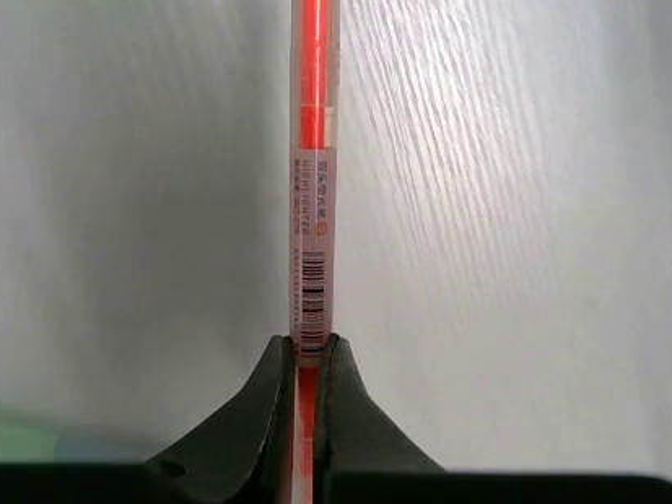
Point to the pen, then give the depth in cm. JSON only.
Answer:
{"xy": [311, 124], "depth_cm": 13.2}

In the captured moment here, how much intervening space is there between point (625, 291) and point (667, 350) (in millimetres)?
32

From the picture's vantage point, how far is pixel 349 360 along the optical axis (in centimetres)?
12.8

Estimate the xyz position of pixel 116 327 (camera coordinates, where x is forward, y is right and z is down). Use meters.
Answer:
(0.229, -0.079, 0.027)

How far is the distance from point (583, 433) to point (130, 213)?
0.630 ft

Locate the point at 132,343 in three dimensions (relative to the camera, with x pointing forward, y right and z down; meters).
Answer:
(0.231, -0.074, 0.034)

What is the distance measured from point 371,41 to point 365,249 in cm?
6.9

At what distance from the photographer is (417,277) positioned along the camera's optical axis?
0.23m

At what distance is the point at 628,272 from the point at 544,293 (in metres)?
0.03

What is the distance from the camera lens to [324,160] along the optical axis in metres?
0.14

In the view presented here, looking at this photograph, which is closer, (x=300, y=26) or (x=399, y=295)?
(x=300, y=26)

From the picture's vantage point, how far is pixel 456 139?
0.22 meters

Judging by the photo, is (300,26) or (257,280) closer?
(300,26)

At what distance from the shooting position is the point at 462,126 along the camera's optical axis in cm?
21.6

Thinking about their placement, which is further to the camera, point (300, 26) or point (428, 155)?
point (428, 155)

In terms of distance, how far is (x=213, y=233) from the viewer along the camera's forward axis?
22.2cm

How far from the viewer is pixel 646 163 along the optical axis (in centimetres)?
22.2

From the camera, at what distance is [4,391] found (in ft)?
0.77
